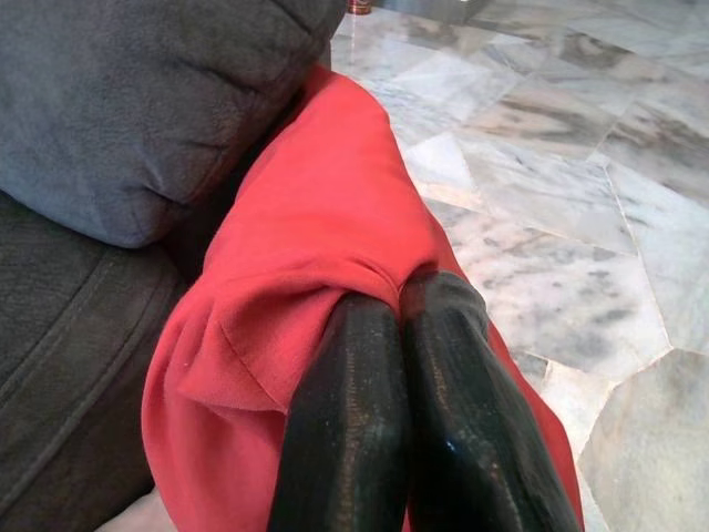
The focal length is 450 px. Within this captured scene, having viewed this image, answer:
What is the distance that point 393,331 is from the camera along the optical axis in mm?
70

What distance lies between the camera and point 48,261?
0.240 meters

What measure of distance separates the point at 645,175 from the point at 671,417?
65.7 centimetres

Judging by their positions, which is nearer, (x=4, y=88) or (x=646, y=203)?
(x=4, y=88)

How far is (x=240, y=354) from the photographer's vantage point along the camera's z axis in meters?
0.086

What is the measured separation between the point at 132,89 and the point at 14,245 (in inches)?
4.28

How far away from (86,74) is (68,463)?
201 millimetres

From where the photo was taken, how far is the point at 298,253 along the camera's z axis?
3.52 inches

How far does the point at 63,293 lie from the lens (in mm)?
236

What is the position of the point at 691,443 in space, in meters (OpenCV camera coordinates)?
(0.491, 0.262, 0.659)

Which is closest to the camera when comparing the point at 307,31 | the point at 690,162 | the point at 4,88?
the point at 4,88

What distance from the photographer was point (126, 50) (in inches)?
8.23

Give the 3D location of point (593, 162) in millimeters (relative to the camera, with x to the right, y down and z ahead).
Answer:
(595, -262, 1132)

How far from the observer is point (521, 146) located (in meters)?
1.165

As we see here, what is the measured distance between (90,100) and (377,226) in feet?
0.600

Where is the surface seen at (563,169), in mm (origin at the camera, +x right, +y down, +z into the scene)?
(506, -239, 1105)

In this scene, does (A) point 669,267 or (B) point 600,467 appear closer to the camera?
(B) point 600,467

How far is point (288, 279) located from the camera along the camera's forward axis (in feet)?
0.271

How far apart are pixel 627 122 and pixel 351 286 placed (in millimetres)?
1498

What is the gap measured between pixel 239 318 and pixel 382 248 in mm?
32

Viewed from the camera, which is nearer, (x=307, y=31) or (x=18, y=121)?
(x=18, y=121)

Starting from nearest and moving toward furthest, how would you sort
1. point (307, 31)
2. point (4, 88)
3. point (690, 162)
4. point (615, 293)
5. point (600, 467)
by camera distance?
point (4, 88) < point (307, 31) < point (600, 467) < point (615, 293) < point (690, 162)

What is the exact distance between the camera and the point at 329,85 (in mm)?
278
